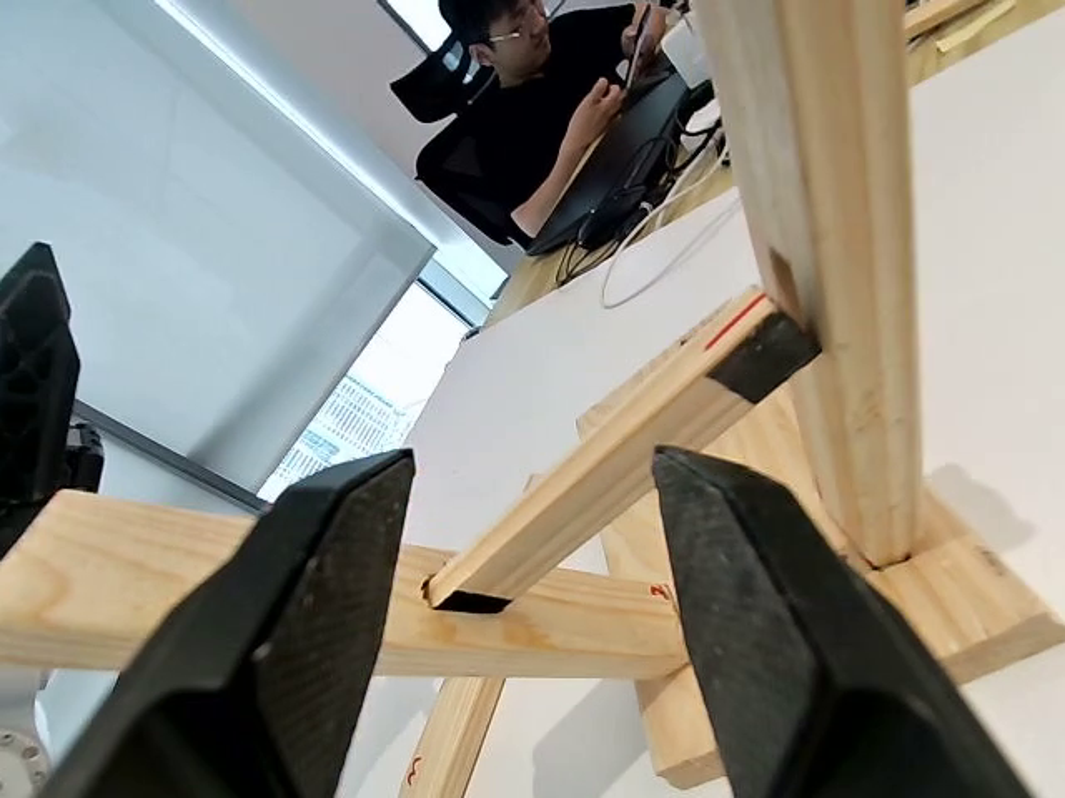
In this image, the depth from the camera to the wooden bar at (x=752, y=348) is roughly 11.0 centimetres.
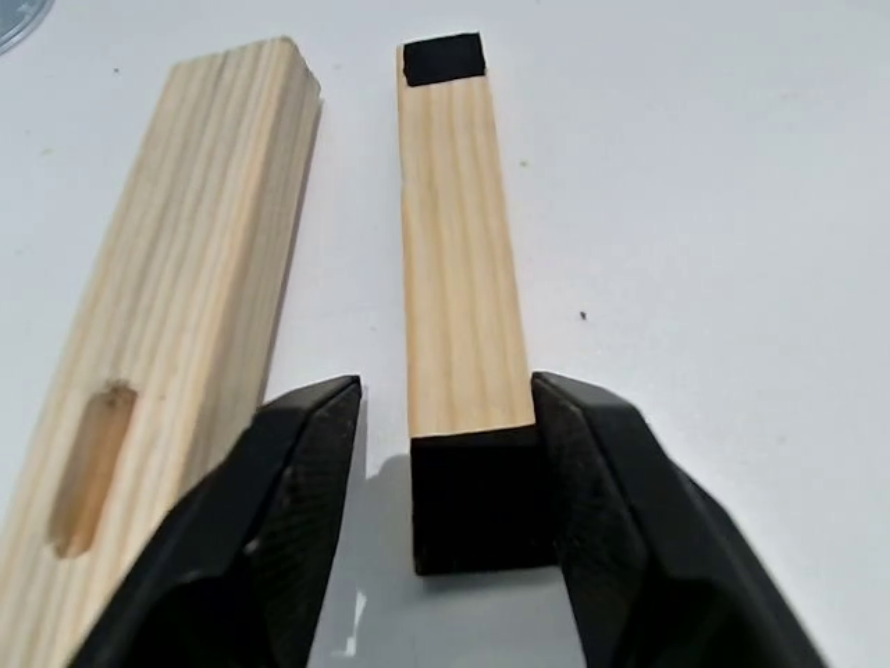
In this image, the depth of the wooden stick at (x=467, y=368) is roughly 8.8 centimetres.
